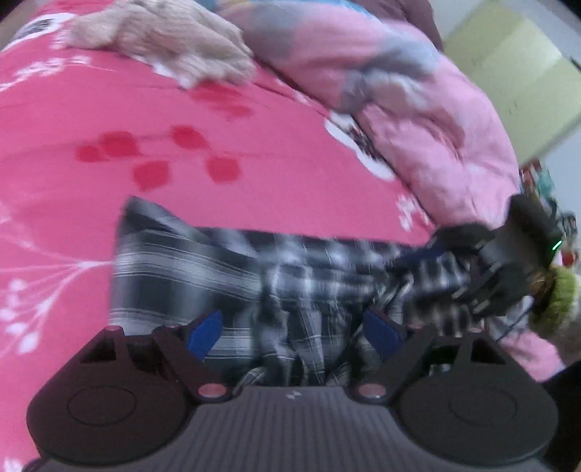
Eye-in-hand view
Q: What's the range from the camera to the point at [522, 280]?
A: 21.6 centimeters
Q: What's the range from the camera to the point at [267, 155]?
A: 37.5 centimeters
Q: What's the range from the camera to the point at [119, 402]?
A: 4.8 centimeters
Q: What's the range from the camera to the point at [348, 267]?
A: 32.3 centimeters
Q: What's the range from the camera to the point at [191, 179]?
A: 29.1 centimeters
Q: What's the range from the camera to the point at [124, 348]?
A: 7.5 centimeters
